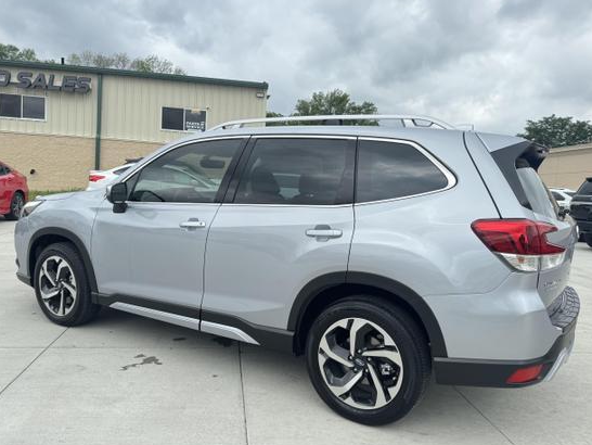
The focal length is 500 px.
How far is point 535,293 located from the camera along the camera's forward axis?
8.66 feet

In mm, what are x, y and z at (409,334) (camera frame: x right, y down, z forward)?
(637, 631, 2816)

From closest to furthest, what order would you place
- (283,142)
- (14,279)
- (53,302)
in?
(283,142) < (53,302) < (14,279)

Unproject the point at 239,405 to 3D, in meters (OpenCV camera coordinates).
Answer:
(-0.37, 1.18, 3.22)

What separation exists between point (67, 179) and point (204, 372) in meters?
20.0

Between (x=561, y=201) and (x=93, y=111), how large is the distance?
1871 cm

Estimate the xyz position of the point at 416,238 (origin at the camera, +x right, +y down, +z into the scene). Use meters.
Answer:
(0.67, 0.09, 2.78)

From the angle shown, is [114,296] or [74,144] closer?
[114,296]

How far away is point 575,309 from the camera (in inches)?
124

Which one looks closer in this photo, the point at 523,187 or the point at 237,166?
the point at 523,187

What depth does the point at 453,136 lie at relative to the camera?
300 centimetres

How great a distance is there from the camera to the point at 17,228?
4.87m

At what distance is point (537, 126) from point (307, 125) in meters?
79.8

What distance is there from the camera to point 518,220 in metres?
2.63

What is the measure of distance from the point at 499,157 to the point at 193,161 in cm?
225

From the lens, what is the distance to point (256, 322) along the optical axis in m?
3.35

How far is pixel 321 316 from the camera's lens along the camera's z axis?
309 centimetres

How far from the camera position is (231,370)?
3777mm

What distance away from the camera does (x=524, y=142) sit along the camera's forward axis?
10.1 feet

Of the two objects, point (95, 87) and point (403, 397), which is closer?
point (403, 397)

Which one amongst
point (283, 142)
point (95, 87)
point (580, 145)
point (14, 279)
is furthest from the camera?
point (580, 145)

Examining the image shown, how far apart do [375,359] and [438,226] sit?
2.84 ft

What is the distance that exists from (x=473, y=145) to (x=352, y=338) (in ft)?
4.32
